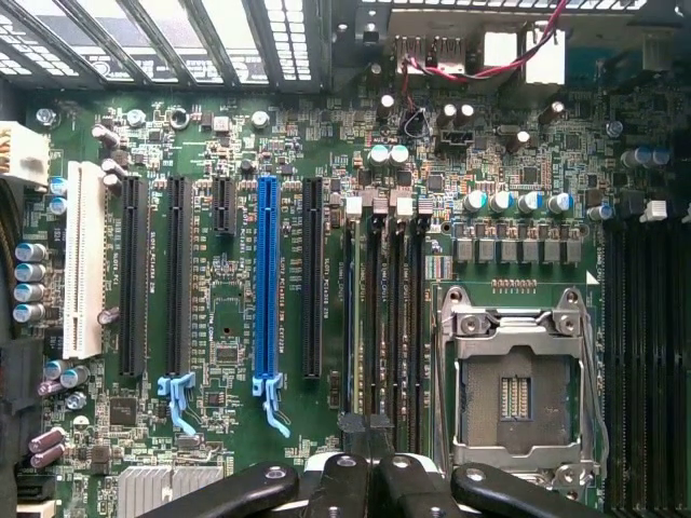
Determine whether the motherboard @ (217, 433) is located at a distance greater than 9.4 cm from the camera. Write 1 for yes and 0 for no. 1
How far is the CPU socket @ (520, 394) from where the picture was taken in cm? 20.1
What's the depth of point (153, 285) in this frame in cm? 19.9
